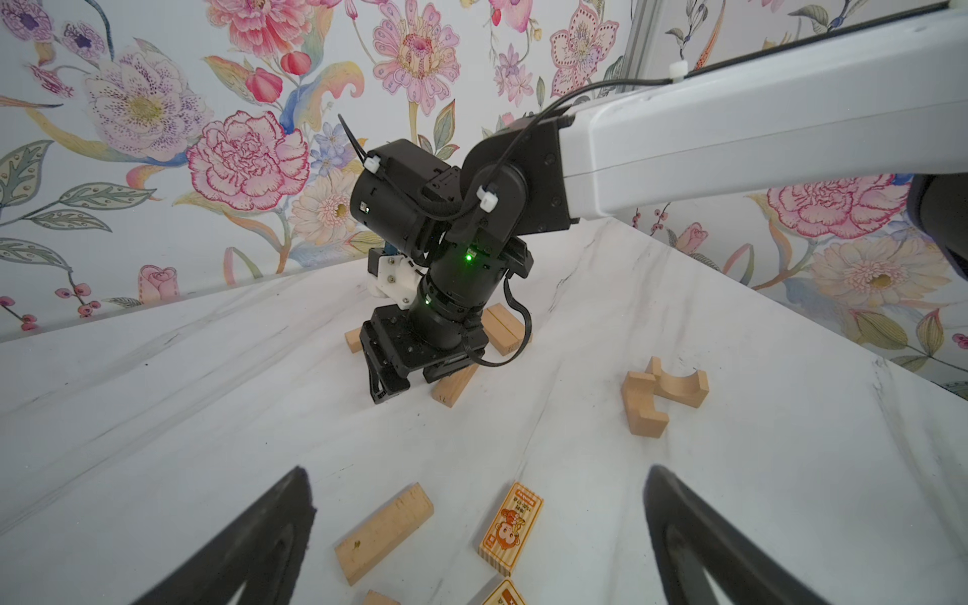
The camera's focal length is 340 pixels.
**How long is a straight line from the fingertips to the monkey-printed block at <508, 530>? Report lengths in cm. Number only.**
22.1

**Which way should I jog the tool to line it up with the bare block at <687, 389>, left or right?**
right

**What three-part shift, in the hand's frame, reaches the plain wood block at <361, 551>? Report lengths in cm. Number only. Use signs: + is right and up and forward.**
-8.8, -19.3, +8.9

**if the hand moves 50 cm straight ahead, does it still fall short of the bare block at <687, 389>
True or false?**
false

